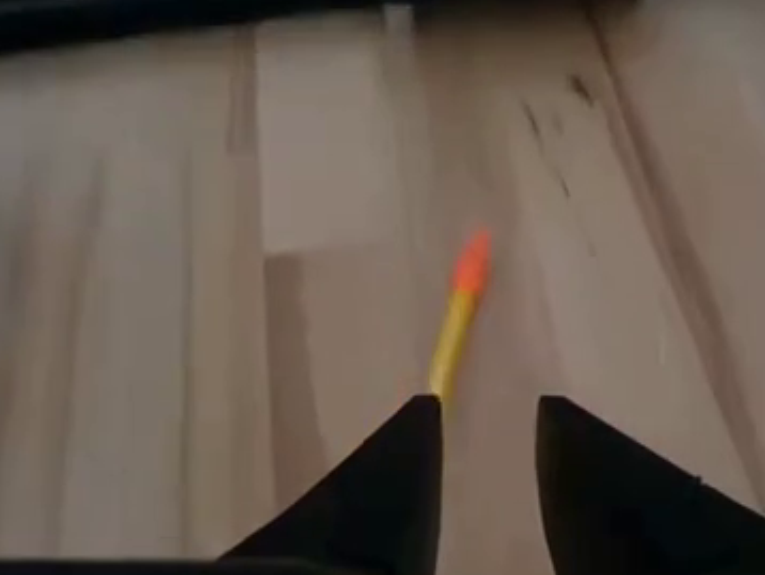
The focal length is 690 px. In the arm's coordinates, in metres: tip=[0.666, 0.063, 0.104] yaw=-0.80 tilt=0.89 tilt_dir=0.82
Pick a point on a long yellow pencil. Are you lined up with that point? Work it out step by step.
Long yellow pencil: at (471, 266)
Going straight down, the gripper lands at: (495, 564)
Offset right in the image: about -0.004 m
Offset up in the image: about 0.095 m
Image right, in the arm's axes = (cos(yaw), sin(yaw)) = (cos(-0.80), sin(-0.80)) = (0.697, -0.717)
Image up, in the arm's axes = (-sin(yaw), cos(yaw)) = (0.717, 0.697)
Move = offset right * image right + offset up * image up = -0.004 * (0.697, -0.717) + 0.095 * (0.717, 0.697) = (0.065, 0.069) m
Goal = tip + move = (0.666, 0.063) + (0.065, 0.069) = (0.731, 0.132) m
Length of the move = sqrt(0.065^2 + 0.069^2) = 0.095 m
Lined up (within 0.02 m)? 0.095 >= 0.02, so no
